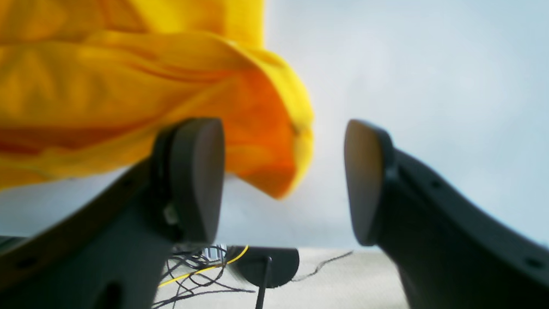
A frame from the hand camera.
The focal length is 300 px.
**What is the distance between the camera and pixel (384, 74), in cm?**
19.3 cm or so.

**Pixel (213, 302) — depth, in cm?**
Its depth is about 105.7 cm.

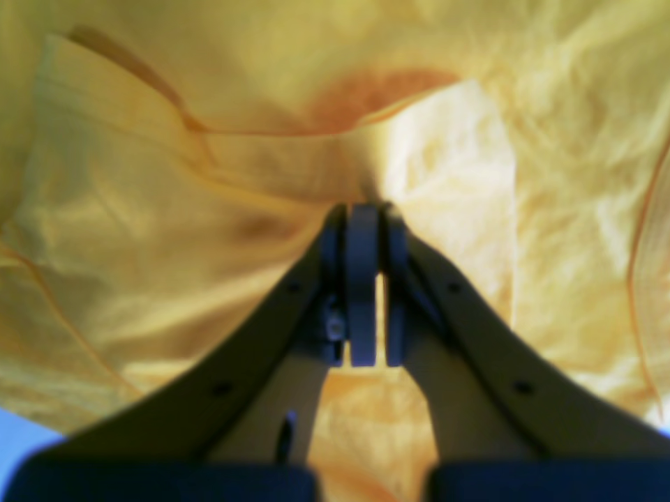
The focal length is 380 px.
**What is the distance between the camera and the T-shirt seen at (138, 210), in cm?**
14.2 cm or so.

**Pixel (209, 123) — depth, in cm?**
Its depth is about 14.8 cm.

